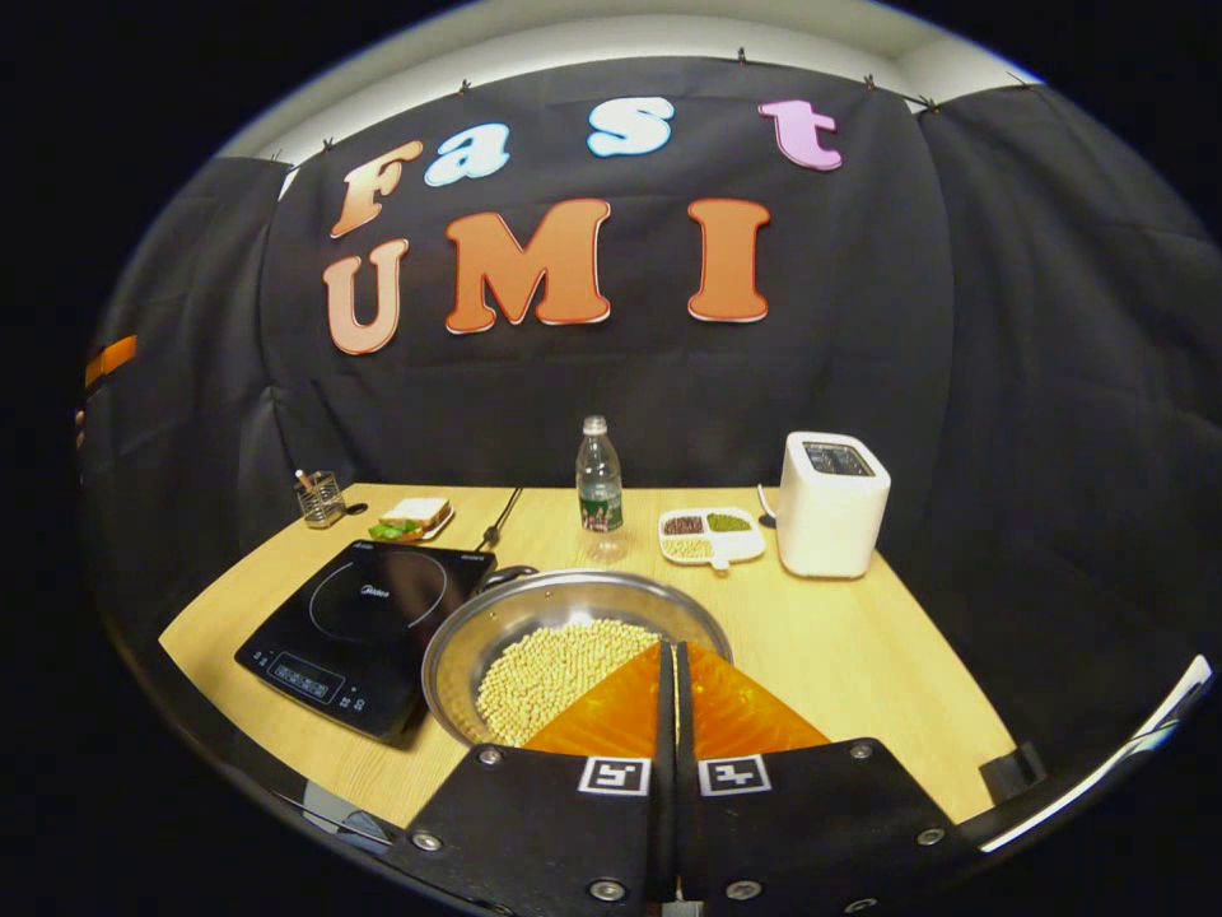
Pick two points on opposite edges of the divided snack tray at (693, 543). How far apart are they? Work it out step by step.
Physical span ≈ 15.6 cm
Edge pixels: (658, 538), (763, 538)
Apparent span = 763 - 658 = 105 px
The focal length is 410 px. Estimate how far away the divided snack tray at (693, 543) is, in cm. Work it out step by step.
Depth = focal length * physical span / apparent span = 410 * 15.6 / 105 = 60.9 cm
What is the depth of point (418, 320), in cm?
70.9
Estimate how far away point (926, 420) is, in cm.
78.6
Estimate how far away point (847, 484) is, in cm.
45.2
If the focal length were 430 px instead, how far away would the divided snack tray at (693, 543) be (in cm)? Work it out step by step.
Depth = focal length * physical span / apparent span = 430 * 15.6 / 105 = 63.9 cm
